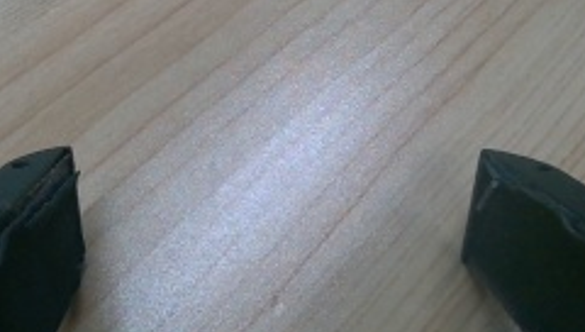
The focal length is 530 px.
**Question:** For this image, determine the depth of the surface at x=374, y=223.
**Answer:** ~4.4 inches

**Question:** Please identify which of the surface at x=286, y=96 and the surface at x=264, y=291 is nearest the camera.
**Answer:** The surface at x=264, y=291

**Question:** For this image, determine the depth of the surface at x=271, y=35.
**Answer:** ~5.1 inches

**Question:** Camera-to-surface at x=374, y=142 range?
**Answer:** ~4.7 inches

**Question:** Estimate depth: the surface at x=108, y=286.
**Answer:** ~3.9 inches

